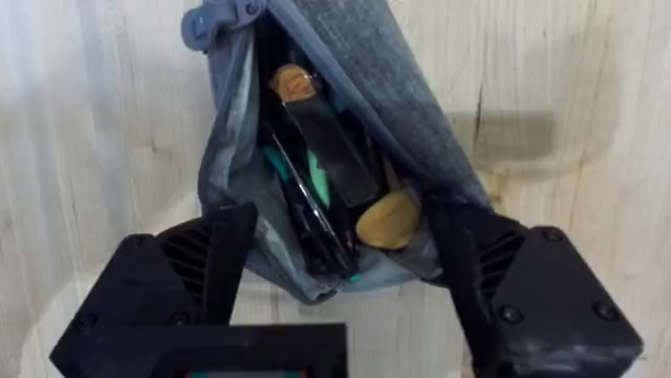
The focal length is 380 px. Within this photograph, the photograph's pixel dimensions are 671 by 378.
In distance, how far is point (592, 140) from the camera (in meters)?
0.234

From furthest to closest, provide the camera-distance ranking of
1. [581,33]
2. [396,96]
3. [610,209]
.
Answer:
[610,209] → [581,33] → [396,96]

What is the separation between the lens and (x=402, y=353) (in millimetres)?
274

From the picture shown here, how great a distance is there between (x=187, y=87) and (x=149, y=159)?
56 millimetres

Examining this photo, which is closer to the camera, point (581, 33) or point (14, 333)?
point (581, 33)

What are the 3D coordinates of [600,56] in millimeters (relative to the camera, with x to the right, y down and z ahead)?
(152, -74, 223)

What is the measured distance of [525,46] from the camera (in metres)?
0.225

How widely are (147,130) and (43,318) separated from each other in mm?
174

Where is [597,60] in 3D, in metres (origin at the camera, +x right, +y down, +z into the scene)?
(0.150, -0.072, 0.224)

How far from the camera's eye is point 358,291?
23.0 centimetres

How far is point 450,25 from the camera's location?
0.741ft

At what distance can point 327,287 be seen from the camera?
225mm

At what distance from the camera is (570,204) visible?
0.796 ft

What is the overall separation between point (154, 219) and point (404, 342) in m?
0.196

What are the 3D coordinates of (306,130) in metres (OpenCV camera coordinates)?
(-0.018, -0.029, 0.211)

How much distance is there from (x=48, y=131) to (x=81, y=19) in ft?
0.258

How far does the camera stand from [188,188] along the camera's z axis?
26.0cm

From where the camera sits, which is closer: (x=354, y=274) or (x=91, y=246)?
(x=354, y=274)

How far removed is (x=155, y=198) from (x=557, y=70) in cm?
26.9

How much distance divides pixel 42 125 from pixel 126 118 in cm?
6.0

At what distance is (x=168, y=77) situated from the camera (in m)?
0.245

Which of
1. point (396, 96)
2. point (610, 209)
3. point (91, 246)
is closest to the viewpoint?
point (396, 96)

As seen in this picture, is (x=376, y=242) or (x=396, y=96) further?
(x=376, y=242)
